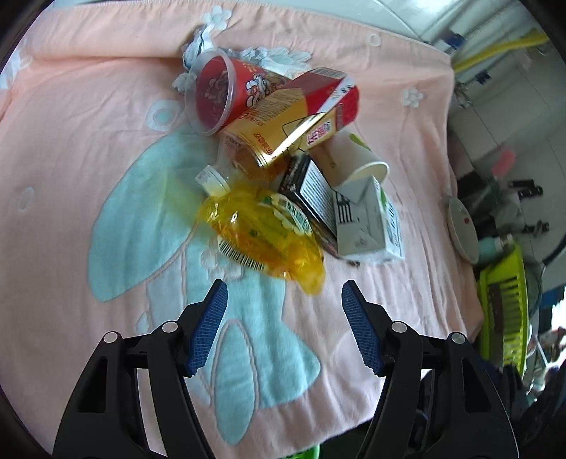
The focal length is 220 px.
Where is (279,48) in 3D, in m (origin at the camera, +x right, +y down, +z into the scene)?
(-0.007, -0.245, 0.221)

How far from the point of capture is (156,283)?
141 mm

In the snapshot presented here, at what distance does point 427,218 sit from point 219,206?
390 mm

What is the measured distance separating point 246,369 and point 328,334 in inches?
3.33

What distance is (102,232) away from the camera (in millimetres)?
129

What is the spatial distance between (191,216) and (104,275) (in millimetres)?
90

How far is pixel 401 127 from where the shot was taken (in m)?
0.351

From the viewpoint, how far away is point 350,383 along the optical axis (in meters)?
0.170

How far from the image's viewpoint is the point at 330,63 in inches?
9.96

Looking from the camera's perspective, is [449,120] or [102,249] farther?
[449,120]

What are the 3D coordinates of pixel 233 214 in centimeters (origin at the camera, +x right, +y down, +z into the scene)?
(-3.4, -0.9, 14.1)

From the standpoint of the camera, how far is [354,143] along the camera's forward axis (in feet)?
0.697

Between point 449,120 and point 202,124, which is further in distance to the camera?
point 449,120

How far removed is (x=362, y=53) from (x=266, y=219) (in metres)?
0.315

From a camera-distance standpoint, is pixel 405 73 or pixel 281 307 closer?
pixel 281 307

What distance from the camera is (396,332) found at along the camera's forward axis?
6.7cm

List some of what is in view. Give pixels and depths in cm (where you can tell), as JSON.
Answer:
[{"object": "yellow bottle", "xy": [263, 230], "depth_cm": 14.3}, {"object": "pink towel", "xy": [71, 148]}]

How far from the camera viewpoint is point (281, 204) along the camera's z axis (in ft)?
0.475
